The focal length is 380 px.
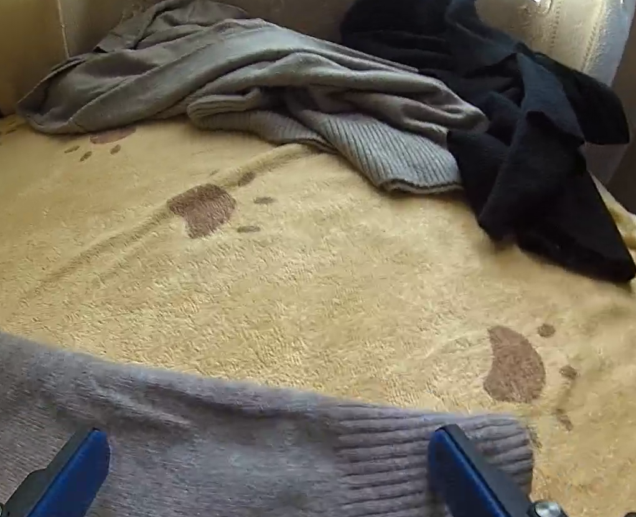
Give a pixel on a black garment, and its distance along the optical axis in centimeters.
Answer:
(525, 112), 22.1 centimeters

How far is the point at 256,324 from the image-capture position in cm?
15.6

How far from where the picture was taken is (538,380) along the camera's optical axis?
0.147m

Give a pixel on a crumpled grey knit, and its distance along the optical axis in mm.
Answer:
(276, 87), 263 mm

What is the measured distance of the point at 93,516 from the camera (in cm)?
8.5

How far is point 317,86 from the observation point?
26.2 centimetres

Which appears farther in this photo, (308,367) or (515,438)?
(308,367)

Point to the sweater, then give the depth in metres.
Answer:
(214,486), 0.099 metres

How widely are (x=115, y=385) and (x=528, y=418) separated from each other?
0.164 metres

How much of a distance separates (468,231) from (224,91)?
0.194 m

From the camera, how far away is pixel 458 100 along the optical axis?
28.0cm

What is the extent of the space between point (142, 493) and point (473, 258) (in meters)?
0.188

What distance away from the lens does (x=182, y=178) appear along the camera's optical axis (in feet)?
0.740

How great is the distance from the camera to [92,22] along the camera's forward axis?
0.304m

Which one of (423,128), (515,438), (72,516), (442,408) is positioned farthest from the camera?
(423,128)

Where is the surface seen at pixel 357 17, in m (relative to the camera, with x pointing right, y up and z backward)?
(0.055, 0.287, -0.389)

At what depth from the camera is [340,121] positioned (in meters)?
0.255

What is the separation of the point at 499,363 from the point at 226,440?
0.119m

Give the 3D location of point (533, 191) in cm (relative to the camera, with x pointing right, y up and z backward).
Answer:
(12.9, 4.4, -20.2)

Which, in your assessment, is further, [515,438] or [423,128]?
[423,128]
